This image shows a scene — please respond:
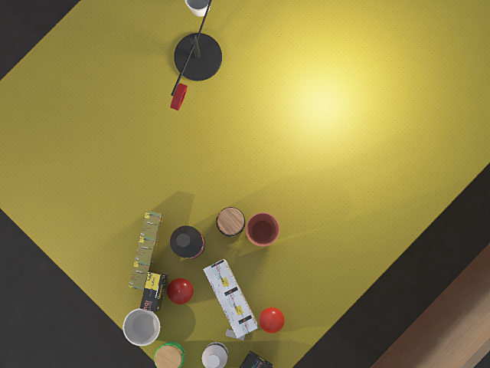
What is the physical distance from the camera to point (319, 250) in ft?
9.19

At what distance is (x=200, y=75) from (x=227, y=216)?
378 mm

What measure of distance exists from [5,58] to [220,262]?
4.970 ft

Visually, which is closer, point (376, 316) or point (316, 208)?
point (316, 208)

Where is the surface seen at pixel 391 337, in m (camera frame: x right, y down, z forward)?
(0.475, 0.497, 3.604)

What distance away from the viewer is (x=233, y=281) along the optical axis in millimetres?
2496

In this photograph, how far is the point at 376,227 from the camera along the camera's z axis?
280.6cm

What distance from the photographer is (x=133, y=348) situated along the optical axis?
3.61 m

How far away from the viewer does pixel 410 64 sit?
2.84 meters

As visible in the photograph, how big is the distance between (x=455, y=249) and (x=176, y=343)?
4.071ft

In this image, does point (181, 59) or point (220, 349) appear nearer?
point (220, 349)

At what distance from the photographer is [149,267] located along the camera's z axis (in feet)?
8.97

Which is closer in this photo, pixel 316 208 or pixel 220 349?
pixel 220 349

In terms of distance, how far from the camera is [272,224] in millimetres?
2775

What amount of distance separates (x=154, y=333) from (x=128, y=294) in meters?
0.12

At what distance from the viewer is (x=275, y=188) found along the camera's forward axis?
2815mm

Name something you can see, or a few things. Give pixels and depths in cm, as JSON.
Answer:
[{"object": "cup", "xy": [141, 326], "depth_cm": 278.5}]

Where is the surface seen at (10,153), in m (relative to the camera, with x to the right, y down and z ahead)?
(-0.595, -0.077, 2.825)
